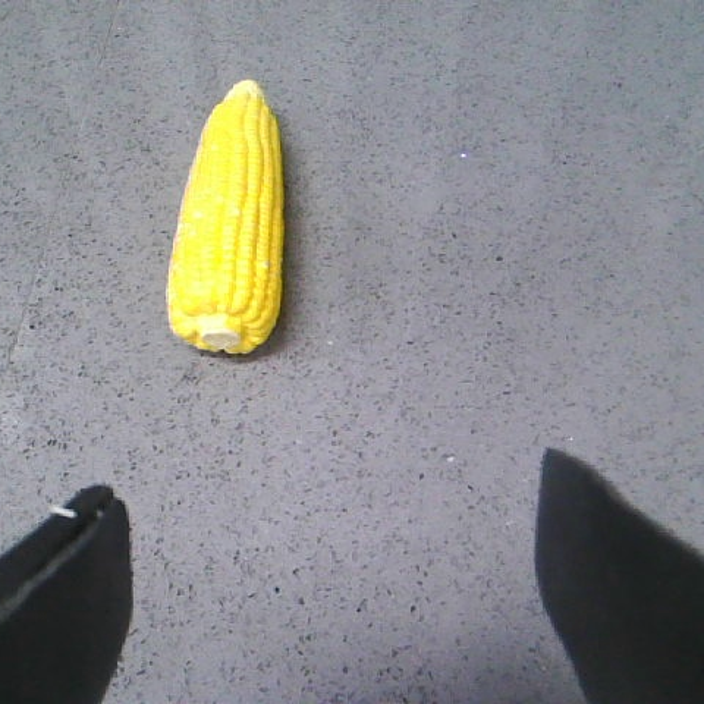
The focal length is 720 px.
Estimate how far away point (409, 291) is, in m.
0.362
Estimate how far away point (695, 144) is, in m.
0.428
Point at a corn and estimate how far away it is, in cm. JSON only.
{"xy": [226, 267], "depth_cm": 31.6}
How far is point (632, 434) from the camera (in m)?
0.314
